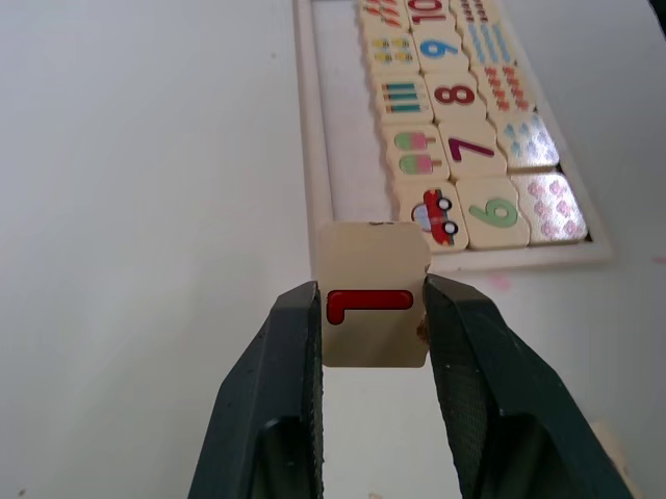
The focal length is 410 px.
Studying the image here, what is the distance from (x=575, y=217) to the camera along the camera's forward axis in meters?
0.181

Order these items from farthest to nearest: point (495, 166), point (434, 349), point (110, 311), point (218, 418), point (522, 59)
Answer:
1. point (522, 59)
2. point (495, 166)
3. point (110, 311)
4. point (434, 349)
5. point (218, 418)

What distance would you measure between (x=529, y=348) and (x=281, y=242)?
121mm

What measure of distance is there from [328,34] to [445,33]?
0.068m

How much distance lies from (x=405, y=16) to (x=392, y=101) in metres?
0.072

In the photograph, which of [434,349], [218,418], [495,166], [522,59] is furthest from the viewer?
[522,59]

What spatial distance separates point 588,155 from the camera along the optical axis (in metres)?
0.204

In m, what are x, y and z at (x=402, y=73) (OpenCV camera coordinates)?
(0.037, -0.094, 0.220)

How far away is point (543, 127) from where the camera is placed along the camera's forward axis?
206 mm

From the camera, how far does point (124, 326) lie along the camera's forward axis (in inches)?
6.11

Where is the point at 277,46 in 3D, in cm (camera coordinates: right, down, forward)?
(-3.2, -11.5, 23.2)

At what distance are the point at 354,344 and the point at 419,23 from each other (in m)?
0.216

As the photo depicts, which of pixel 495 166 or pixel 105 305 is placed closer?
pixel 105 305

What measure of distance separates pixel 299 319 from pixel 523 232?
134 millimetres

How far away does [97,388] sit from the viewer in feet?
0.474

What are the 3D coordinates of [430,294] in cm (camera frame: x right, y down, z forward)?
(2.2, 1.0, 9.3)

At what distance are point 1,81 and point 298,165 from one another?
16.5cm

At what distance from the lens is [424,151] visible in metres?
0.195

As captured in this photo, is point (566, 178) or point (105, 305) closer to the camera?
point (105, 305)

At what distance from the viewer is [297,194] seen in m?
0.185

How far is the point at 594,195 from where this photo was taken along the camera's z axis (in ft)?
0.631

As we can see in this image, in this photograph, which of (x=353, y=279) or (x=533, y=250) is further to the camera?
(x=533, y=250)

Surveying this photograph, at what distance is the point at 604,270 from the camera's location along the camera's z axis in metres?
0.174
